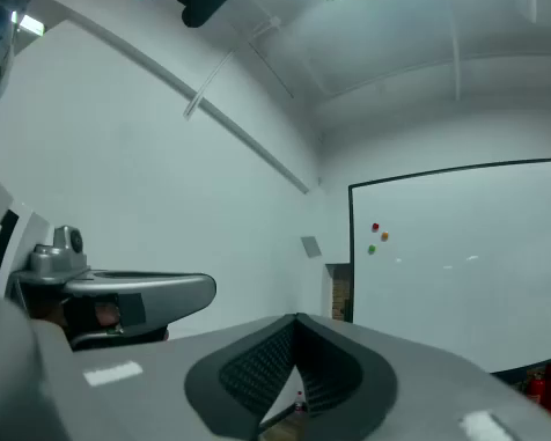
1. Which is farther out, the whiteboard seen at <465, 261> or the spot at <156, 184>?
the spot at <156, 184>
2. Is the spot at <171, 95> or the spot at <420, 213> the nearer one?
the spot at <420, 213>
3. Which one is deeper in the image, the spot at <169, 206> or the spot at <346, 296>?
the spot at <346, 296>
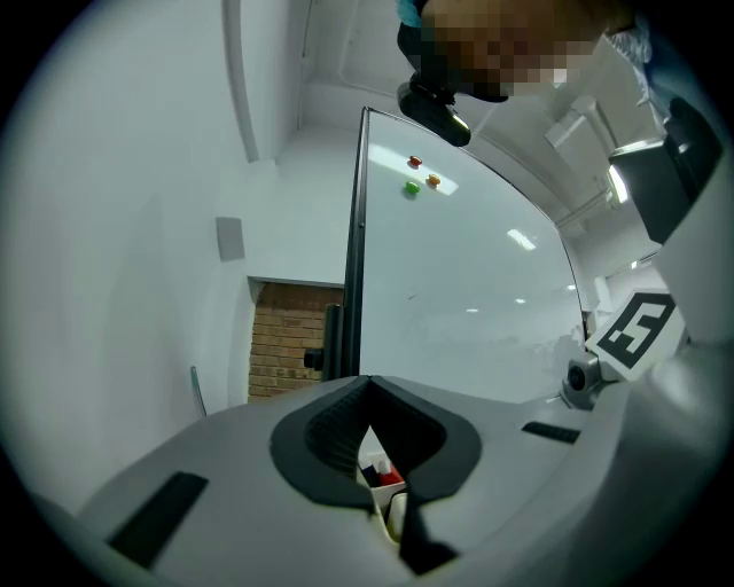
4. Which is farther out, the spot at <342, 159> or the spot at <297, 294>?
the spot at <342, 159>
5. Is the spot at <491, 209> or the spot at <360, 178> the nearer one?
the spot at <360, 178>
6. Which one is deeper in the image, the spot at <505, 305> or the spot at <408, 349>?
the spot at <505, 305>
